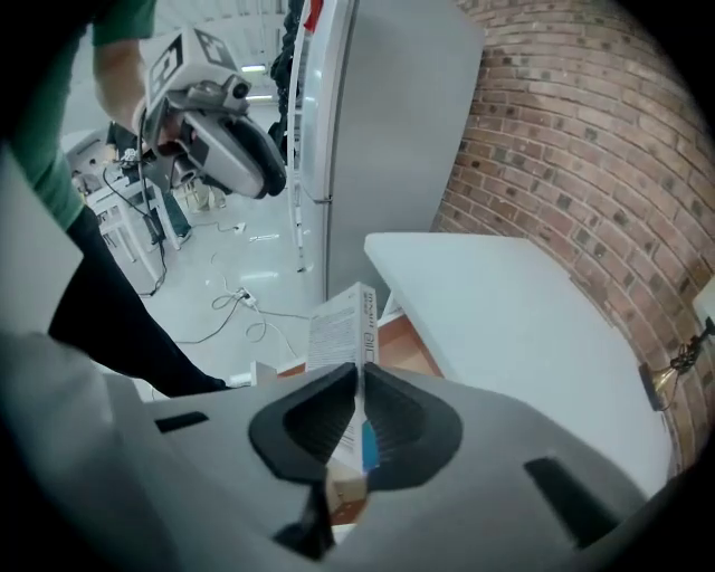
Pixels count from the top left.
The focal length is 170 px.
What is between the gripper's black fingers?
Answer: The gripper is holding a thin, mostly white box with printed text on it.
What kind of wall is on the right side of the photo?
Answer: It is a curved-looking wall of reddish-brown bricks.
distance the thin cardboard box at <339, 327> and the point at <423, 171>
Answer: Straight line: 645 mm.
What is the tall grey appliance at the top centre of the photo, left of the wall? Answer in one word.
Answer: Refrigerator
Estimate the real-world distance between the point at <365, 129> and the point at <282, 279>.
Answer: Straight line: 1064 mm.
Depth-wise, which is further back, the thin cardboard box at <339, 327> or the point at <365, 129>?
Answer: The point at <365, 129> is more distant.
